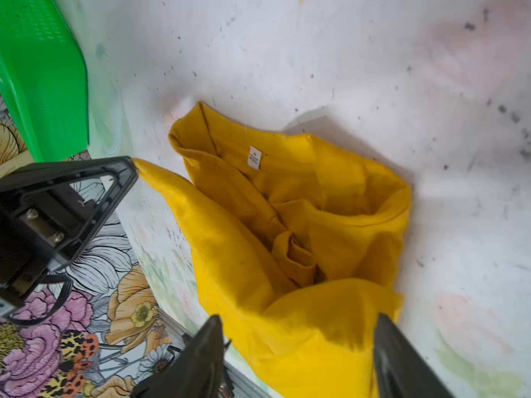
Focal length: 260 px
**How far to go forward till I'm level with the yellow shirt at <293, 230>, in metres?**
Approximately 0.089 m.

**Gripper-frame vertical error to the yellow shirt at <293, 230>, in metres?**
0.025 m down.

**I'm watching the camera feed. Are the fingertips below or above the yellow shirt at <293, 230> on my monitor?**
Below.

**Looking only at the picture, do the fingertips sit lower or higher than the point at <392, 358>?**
Higher.

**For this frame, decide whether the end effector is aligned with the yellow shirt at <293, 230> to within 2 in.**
Yes.

